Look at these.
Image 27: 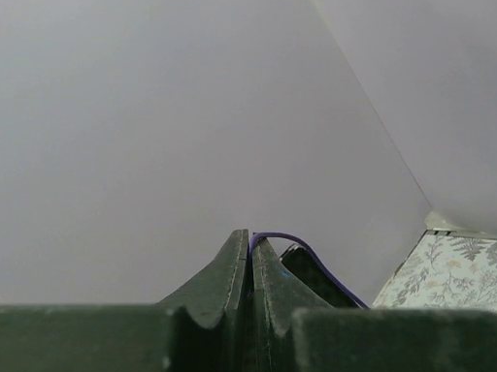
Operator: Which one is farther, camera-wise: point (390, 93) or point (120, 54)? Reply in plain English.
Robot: Point (390, 93) is farther.
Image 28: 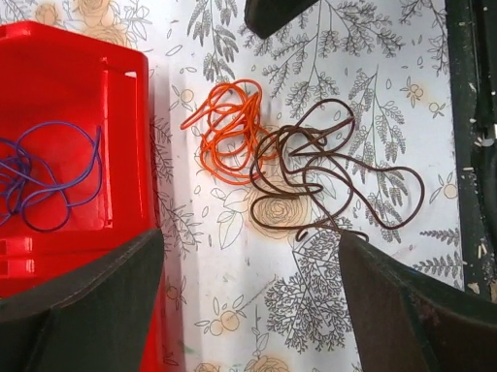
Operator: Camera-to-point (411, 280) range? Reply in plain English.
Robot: 93 millimetres or so.
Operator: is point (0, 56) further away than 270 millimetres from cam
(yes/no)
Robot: no
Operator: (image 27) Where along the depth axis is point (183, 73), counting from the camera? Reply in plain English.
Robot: It's about 592 millimetres away.
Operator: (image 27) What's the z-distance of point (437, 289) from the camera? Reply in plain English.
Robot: It's about 676 millimetres away.
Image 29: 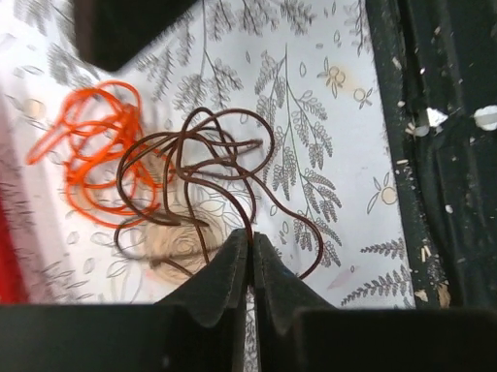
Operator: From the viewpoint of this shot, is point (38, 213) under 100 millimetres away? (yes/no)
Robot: no
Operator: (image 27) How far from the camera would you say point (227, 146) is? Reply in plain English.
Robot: I'd say 623 millimetres.
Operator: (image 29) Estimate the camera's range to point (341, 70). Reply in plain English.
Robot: Somewhere near 188 millimetres.
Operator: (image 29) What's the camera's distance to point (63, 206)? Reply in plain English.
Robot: I'd estimate 184 millimetres.
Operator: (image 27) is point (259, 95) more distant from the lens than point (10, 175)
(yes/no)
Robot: yes
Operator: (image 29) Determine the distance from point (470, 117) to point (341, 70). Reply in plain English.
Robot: It's about 72 millimetres.
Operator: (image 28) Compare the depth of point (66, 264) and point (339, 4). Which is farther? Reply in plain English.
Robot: Point (339, 4) lies farther out.
